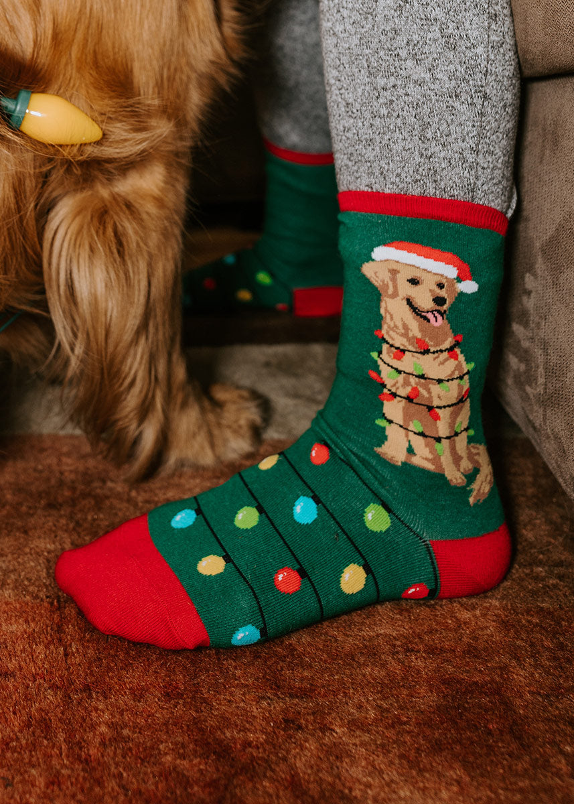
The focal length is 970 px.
From the viewpoint of this photo, the green christmas sock @ (342,470) is 0.542 m away.
By my estimate, pixel (353,688) is 0.481 m from the camera.
Pixel (414,614) sits 0.528 m from the camera.
Measured in 3D, the distance from pixel (523,686) to the green christmas sock @ (342,470) is 0.148 m.
